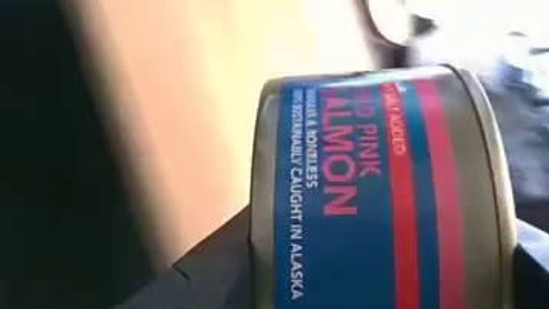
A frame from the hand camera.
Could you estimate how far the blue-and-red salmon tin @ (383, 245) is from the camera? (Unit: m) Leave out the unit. 0.077
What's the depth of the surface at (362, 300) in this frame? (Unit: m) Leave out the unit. 0.077
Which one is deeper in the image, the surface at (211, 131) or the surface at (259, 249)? surface at (211, 131)
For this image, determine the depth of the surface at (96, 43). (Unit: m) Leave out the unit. 0.207
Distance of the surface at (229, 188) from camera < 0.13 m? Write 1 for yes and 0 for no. 0
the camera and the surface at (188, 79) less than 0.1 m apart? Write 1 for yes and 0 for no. 0
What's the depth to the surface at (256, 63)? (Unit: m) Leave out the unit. 0.269
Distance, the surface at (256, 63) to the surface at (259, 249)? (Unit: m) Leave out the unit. 0.199
